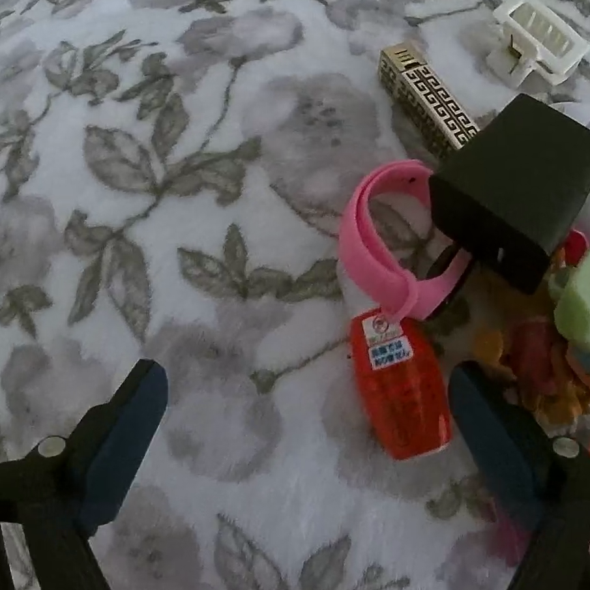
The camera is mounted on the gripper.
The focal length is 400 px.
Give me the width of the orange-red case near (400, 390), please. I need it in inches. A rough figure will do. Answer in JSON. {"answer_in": 1}
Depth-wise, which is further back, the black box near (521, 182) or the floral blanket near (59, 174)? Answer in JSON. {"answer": "floral blanket"}
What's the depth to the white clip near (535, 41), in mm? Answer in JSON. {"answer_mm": 153}
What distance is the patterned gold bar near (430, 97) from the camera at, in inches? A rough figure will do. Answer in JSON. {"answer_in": 6}
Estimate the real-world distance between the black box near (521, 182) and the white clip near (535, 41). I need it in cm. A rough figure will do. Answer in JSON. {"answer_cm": 11}
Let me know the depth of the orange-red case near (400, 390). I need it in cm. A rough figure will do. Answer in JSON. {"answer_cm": 11}
